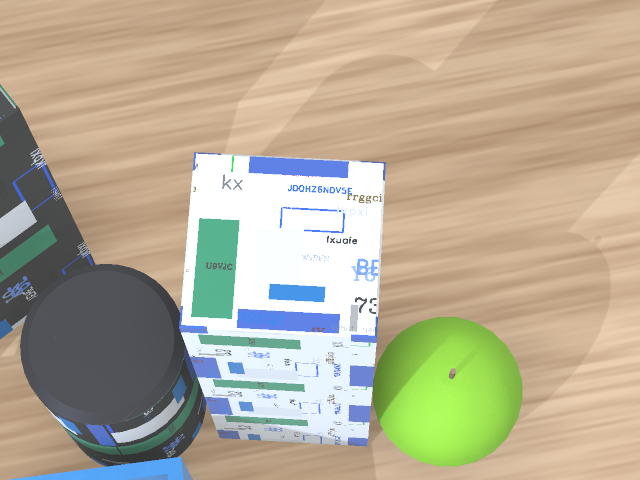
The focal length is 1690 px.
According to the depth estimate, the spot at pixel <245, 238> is 59.1 cm from the camera.
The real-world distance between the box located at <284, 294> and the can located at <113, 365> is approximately 11.2 cm.
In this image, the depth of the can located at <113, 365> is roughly 66.7 cm.
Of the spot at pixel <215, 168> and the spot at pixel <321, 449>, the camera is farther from the spot at pixel <321, 449>.
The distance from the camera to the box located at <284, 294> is 58.5 cm.
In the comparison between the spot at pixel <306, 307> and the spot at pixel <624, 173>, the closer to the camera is the spot at pixel <306, 307>.
